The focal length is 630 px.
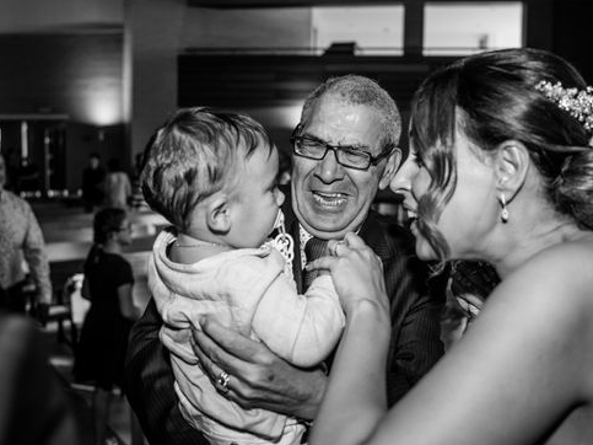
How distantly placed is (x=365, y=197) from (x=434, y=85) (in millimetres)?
784

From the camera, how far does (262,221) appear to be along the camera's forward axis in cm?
147

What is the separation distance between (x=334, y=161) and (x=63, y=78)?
15509 mm

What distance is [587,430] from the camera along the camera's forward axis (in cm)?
101

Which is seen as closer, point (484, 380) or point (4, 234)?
point (484, 380)

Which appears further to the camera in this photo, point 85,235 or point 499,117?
point 85,235

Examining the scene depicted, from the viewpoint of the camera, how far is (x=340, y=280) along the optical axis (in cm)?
126

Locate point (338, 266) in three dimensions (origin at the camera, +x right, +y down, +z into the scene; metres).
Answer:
(0.09, 0.09, 1.31)

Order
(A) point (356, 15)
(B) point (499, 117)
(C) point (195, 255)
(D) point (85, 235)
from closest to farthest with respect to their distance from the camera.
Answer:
1. (B) point (499, 117)
2. (C) point (195, 255)
3. (D) point (85, 235)
4. (A) point (356, 15)

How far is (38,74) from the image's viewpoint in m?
15.9

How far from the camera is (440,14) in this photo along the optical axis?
17.4 m

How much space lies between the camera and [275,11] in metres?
16.3

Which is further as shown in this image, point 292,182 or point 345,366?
point 292,182

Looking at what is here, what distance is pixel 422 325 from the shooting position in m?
1.66

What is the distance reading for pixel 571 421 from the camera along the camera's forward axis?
102cm

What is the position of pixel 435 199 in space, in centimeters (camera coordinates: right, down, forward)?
(25, -4, 116)

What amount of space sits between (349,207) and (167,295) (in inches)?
26.3

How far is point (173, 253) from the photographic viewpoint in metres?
1.49

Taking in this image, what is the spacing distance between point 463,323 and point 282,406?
36.3 inches

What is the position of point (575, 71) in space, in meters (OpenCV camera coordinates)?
(0.51, -0.28, 1.17)

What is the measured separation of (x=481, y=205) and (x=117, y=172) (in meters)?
11.3

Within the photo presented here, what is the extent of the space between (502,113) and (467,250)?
10.3 inches

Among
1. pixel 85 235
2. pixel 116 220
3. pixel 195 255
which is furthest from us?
pixel 85 235
